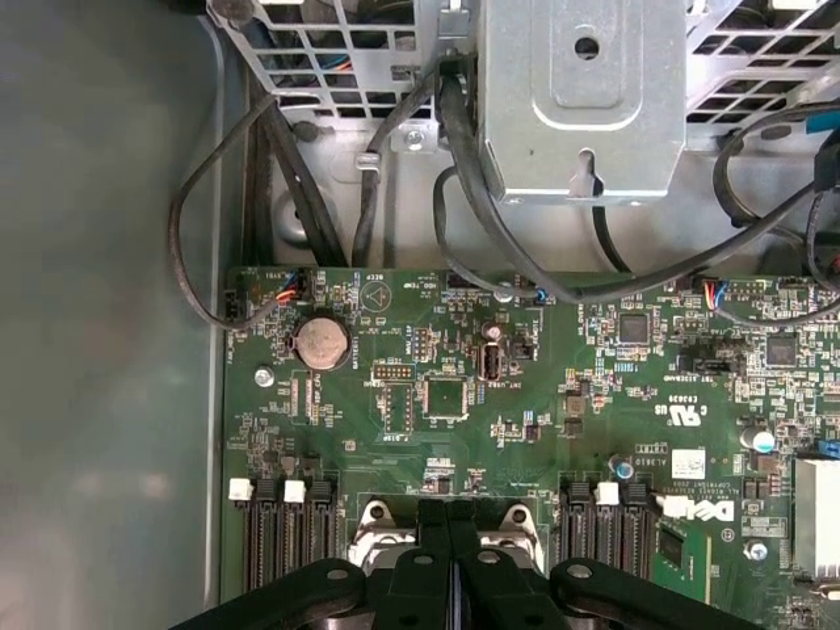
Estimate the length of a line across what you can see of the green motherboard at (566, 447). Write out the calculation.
True size ≈ 22.6 cm
Edge pixels: (225, 431), (796, 458)
Size in the image = √((796 − 225)² + (458 − 431)²) = 572 px
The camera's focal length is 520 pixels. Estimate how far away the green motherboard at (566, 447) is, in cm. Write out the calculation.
Depth = focal length × true size ÷ size in the image = 520 × 22.6 ÷ 572 = 20.5 cm
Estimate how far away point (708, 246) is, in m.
0.22
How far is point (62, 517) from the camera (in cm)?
12.1
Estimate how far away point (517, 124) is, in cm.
12.5
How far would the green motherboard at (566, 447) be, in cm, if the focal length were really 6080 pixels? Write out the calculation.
Depth = focal length × true size ÷ size in the image = 6080 × 22.6 ÷ 572 = 240.2 cm
